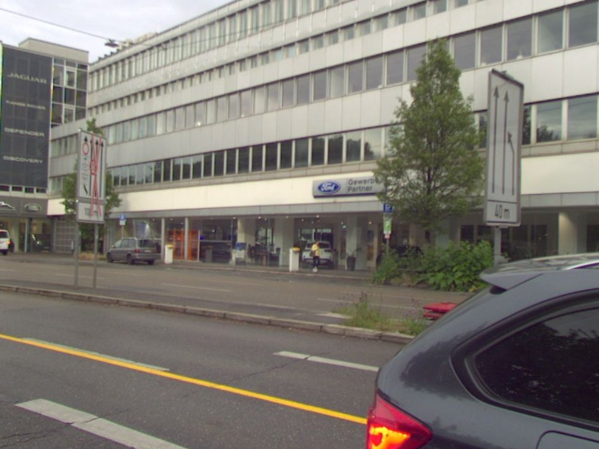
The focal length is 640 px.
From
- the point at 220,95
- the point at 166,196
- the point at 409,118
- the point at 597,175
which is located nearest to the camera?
the point at 597,175

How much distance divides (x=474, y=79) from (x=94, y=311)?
836 inches

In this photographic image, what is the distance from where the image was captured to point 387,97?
3139 centimetres

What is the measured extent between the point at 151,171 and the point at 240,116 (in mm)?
12887

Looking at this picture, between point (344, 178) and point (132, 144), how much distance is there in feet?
72.3

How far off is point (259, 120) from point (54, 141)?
1174 inches

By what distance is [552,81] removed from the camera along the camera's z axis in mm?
25687

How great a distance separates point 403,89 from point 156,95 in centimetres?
2945

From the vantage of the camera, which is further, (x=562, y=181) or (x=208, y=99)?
(x=208, y=99)

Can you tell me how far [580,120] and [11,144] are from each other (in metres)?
48.4

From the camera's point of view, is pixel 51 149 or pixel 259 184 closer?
pixel 259 184

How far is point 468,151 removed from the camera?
25137 mm

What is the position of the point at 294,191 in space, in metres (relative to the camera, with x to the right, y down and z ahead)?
(-0.36, -1.77, 35.64)

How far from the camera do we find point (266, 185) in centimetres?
3733

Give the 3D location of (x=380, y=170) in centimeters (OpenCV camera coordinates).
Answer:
(320, -210, 2600)

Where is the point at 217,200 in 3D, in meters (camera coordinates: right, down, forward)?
(-5.28, -1.48, 40.68)

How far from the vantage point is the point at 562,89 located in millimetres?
25430

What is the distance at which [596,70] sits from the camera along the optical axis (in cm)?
2457

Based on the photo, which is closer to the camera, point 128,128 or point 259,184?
point 259,184

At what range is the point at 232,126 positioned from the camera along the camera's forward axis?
39991 mm

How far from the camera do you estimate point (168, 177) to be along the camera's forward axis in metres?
54.0

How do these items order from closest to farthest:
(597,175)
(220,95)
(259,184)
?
(597,175) → (259,184) → (220,95)

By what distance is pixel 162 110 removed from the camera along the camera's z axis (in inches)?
1805
